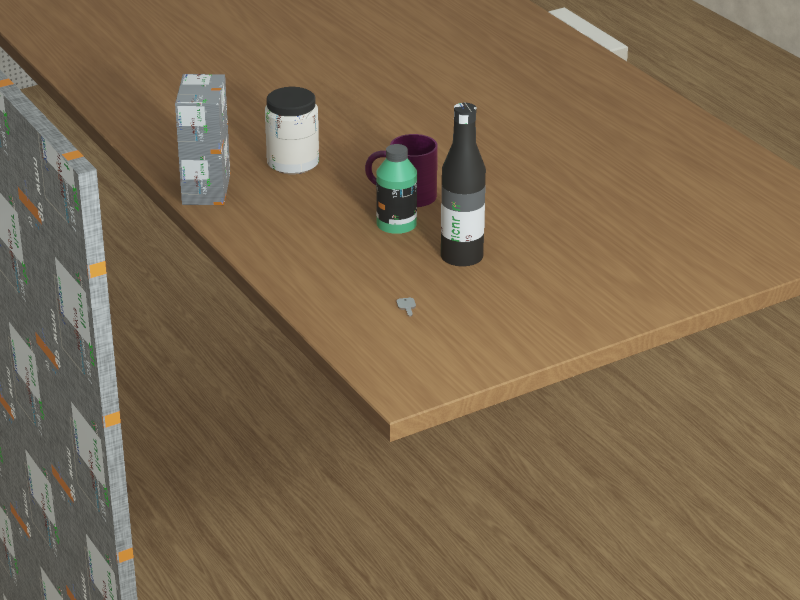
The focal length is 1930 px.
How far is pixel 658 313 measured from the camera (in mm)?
2585

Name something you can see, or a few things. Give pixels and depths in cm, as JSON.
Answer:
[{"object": "jar", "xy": [292, 130], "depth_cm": 285.9}]

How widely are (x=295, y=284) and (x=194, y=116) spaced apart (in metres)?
0.30

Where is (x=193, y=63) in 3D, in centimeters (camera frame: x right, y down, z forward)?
(-34.5, -39.5, 322.5)

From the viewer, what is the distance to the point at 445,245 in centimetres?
268.0

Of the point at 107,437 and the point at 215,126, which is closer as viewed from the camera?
the point at 107,437

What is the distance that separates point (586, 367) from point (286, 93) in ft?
2.23

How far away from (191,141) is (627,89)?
2.545 feet

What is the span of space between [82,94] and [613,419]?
1.31 metres

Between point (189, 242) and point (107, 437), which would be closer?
point (107, 437)

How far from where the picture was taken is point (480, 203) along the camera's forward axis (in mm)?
2643

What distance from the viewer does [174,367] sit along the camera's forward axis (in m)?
4.00

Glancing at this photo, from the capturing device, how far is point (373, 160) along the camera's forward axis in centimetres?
281.4

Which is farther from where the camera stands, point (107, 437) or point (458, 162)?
point (458, 162)

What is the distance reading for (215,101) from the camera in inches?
107.95

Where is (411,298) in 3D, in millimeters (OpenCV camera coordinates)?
(16, -2, 2610)

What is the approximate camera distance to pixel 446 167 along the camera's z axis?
262.0 cm

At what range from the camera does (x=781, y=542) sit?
352.8 cm
